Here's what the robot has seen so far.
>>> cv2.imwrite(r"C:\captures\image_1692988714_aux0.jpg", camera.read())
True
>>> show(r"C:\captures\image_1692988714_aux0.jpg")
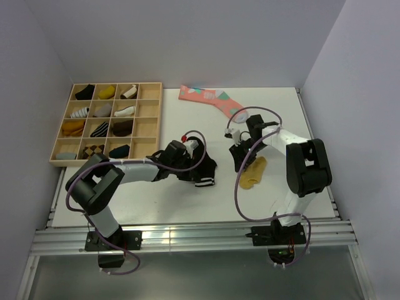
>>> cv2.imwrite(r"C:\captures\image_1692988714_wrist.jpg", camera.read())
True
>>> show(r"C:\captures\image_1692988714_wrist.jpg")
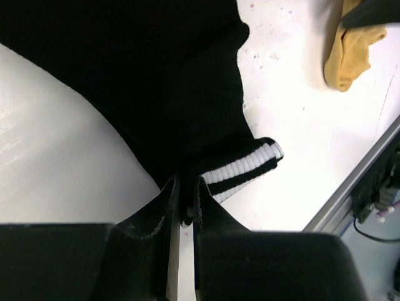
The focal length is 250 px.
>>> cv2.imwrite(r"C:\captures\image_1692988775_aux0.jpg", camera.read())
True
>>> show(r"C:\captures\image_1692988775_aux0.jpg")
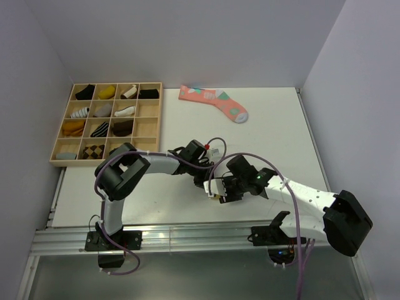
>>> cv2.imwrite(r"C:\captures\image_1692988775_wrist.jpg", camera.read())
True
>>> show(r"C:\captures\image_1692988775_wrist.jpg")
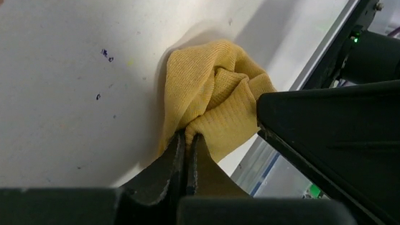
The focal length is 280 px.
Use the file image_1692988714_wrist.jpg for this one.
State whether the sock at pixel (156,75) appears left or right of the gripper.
Left.
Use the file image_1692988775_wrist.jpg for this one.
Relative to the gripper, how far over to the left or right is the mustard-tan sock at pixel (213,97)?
12 mm to the right.
